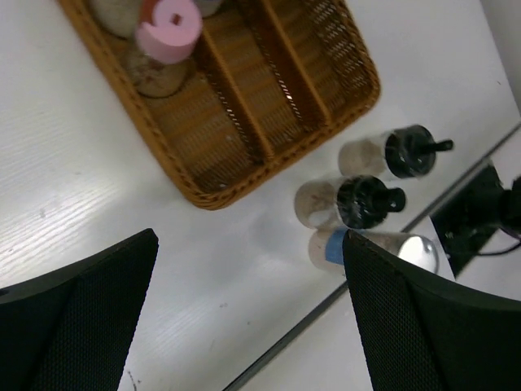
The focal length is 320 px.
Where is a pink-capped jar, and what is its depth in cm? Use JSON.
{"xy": [168, 30], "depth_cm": 24.5}
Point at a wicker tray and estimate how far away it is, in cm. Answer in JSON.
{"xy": [282, 76], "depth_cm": 39.5}
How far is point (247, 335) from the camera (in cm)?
38.7
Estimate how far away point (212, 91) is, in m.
0.371
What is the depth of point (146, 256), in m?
0.139
